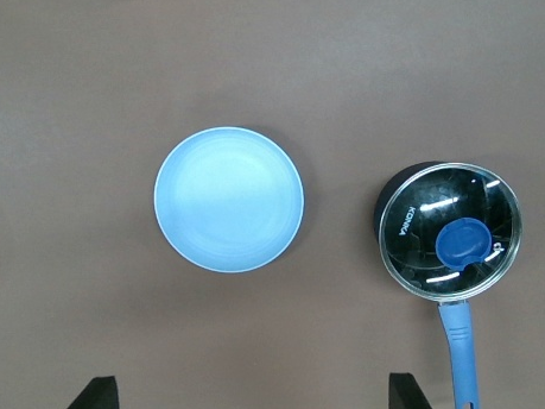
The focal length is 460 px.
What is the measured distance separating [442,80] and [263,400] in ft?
1.70

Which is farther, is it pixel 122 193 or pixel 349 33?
pixel 122 193

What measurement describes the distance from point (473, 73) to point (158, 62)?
40.6 cm

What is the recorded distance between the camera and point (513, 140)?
0.59 m

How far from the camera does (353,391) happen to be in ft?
2.20

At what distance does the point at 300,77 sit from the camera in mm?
597

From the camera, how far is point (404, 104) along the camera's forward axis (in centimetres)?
59.5

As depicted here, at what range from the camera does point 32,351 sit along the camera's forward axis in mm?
692

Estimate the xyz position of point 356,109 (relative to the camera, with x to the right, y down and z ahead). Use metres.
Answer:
(0.110, -0.123, 0.601)

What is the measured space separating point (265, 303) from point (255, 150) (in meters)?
0.22

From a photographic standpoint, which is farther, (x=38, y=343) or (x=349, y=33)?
(x=38, y=343)

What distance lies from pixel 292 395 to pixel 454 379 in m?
0.23

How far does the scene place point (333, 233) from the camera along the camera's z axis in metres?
0.63

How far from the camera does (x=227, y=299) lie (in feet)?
2.16

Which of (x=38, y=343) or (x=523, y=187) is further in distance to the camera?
(x=38, y=343)

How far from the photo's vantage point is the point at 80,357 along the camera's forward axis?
2.261 feet

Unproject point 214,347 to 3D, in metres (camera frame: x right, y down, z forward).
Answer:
(-0.085, 0.210, 0.672)

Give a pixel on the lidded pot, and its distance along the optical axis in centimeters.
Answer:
(450, 233), 49.4 centimeters
